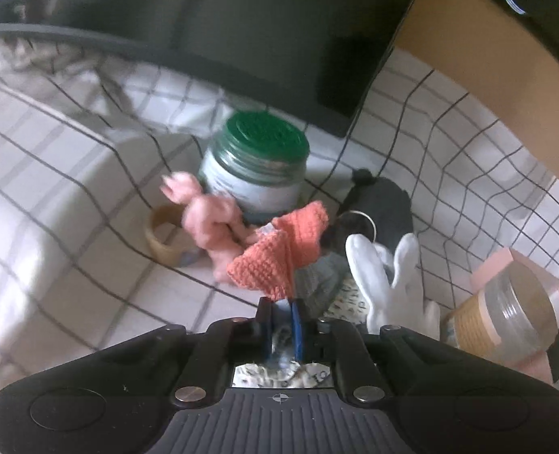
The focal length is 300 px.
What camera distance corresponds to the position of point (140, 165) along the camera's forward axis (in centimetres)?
21.9

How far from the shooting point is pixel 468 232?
36.2cm

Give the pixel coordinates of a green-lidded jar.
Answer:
(258, 167)

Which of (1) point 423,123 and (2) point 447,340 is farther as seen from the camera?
(1) point 423,123

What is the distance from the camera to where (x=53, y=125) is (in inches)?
7.42

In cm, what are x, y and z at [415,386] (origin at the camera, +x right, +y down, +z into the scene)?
(3.2, 3.8, 6.0)

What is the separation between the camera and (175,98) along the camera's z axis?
0.308 meters

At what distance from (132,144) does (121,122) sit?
0.069 meters

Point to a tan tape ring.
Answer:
[161,237]

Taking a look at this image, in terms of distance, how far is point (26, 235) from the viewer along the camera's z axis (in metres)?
0.141

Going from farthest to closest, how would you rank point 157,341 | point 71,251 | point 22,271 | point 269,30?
point 269,30, point 71,251, point 22,271, point 157,341

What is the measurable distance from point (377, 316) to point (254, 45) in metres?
0.216

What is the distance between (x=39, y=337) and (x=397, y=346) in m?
0.187

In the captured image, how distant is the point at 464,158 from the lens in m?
0.329

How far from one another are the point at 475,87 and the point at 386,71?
12.7 cm

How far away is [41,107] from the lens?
0.193m

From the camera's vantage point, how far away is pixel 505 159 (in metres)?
0.297

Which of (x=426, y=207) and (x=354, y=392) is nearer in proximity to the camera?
(x=354, y=392)

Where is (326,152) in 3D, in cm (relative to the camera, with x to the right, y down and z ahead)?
(5.1, -8.1, 32.2)
